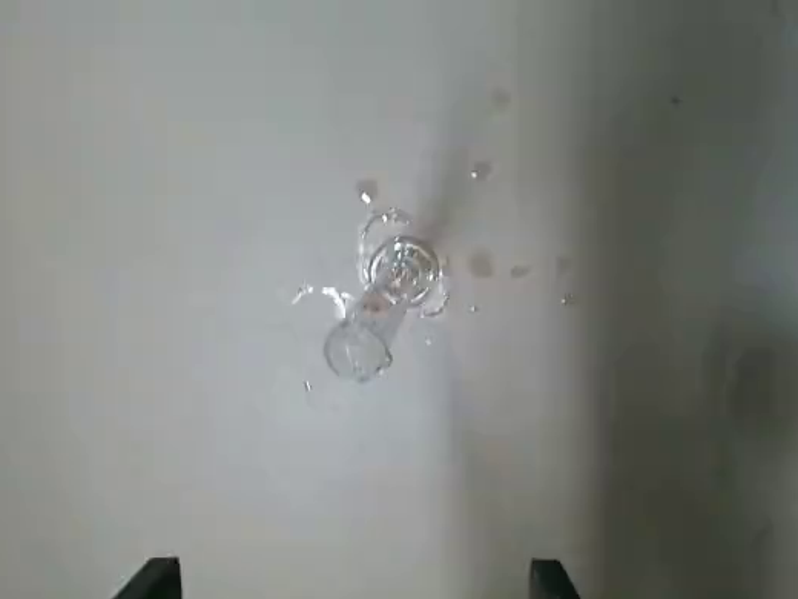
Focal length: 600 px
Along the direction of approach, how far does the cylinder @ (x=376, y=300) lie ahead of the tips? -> 377 millimeters or so.
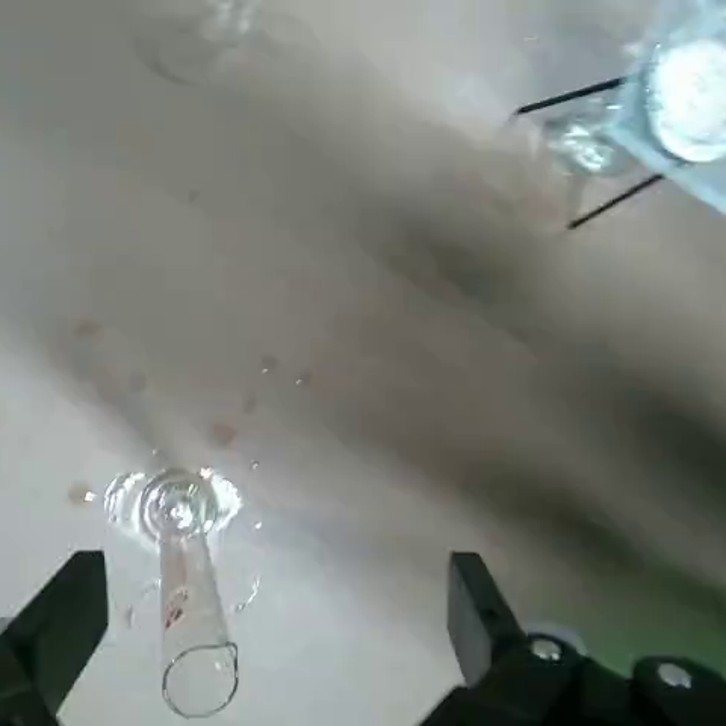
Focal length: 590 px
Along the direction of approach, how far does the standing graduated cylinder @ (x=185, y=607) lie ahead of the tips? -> 112 millimeters or so.
